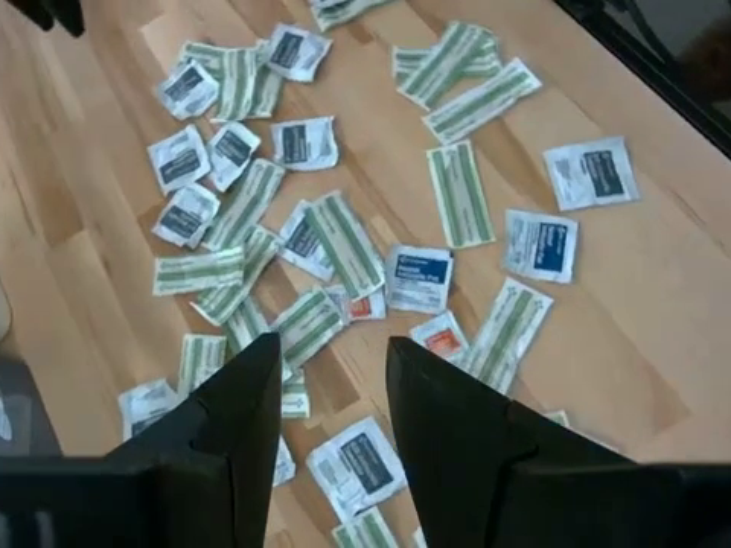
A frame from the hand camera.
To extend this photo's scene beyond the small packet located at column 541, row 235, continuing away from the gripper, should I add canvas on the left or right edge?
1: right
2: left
1
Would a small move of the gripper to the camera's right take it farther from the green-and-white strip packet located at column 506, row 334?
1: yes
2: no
2
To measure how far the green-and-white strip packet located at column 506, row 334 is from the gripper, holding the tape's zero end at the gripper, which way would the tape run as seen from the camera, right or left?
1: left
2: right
2
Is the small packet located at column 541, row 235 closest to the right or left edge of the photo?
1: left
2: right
2
